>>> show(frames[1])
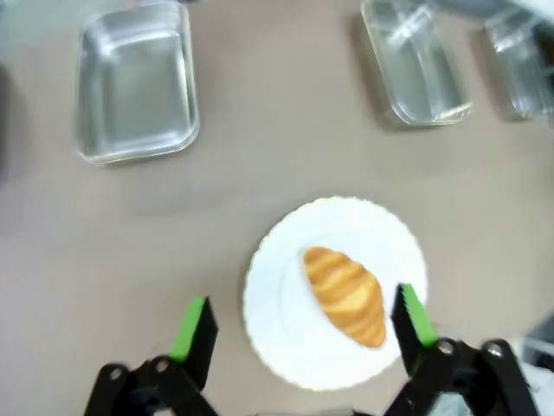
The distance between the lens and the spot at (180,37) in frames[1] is 0.328m.
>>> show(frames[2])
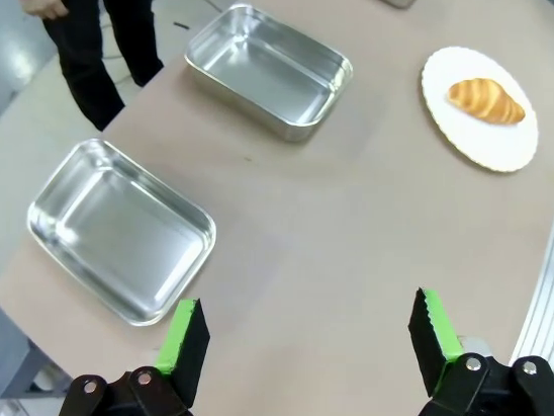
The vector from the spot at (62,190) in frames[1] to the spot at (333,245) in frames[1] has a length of 0.317m.
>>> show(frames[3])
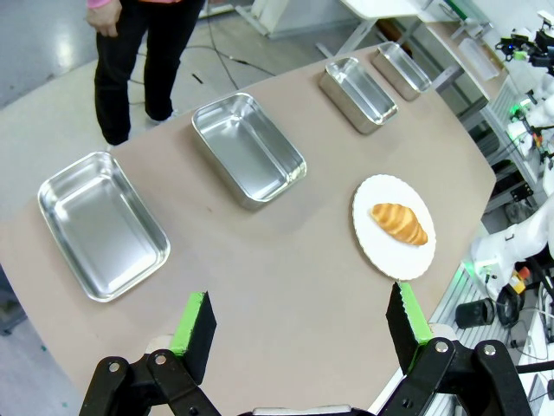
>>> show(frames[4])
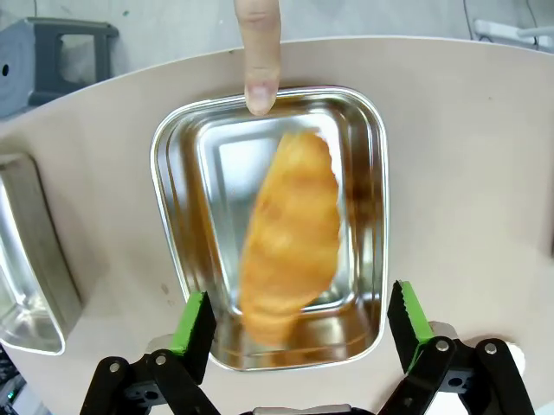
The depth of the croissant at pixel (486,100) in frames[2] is 0.457m.
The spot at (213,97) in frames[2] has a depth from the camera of 0.443m.
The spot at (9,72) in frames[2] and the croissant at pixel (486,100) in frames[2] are 1.963m apart.
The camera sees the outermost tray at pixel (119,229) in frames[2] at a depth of 0.379m.
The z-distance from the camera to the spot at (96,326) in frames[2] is 0.347m.
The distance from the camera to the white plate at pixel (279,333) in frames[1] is 0.329m.
